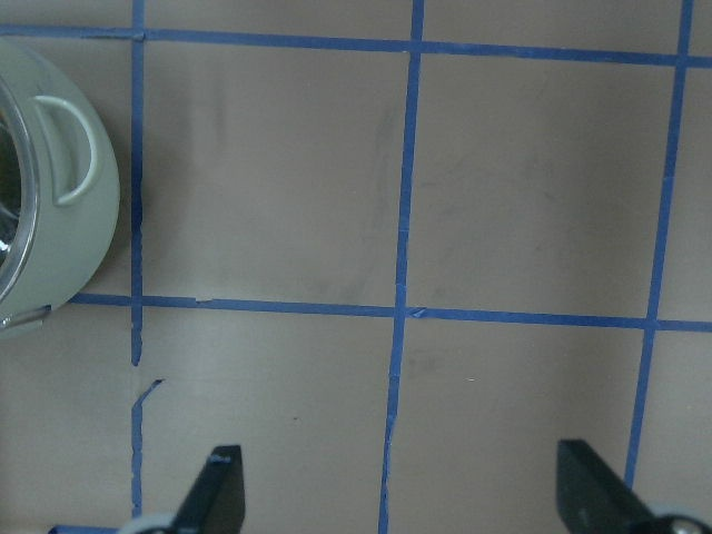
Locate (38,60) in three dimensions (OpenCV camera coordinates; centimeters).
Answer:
(-24.0, -15.7, 38.6)

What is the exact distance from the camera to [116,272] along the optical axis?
0.474 meters

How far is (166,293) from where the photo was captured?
477 millimetres

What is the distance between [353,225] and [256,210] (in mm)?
88

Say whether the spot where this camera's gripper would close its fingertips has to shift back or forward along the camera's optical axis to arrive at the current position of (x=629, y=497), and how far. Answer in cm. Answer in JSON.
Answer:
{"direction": "back", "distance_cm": 4.7}

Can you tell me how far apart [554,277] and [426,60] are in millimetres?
226

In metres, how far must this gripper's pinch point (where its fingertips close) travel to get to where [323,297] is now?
0.323

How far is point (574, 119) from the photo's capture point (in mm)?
455

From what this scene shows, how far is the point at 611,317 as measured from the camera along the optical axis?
0.482m

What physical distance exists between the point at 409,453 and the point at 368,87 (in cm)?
34.4

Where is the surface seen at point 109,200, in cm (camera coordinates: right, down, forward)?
(-19.6, -5.4, 40.9)

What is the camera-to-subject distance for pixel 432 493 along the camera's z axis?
506 mm

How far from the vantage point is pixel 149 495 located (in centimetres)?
50.5

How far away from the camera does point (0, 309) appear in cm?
34.7

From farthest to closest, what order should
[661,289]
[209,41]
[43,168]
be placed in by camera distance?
[661,289], [209,41], [43,168]

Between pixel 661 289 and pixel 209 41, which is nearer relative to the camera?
pixel 209 41

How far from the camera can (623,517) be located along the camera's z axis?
0.360 ft

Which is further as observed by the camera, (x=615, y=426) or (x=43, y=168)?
(x=615, y=426)

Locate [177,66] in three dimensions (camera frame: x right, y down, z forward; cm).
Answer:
(-15.7, -17.6, 44.9)

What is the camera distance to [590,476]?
12.4cm

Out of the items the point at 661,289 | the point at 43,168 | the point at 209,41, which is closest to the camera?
the point at 43,168

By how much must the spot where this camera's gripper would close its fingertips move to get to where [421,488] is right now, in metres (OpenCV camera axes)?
(0.050, 0.158, 0.345)

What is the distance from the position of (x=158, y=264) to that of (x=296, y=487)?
0.253 metres

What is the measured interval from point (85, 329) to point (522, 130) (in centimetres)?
43.9

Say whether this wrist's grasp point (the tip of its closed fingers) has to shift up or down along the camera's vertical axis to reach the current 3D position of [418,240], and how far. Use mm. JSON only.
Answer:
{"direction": "up", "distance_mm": 83}

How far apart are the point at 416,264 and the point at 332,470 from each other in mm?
217

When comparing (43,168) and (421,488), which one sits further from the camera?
(421,488)
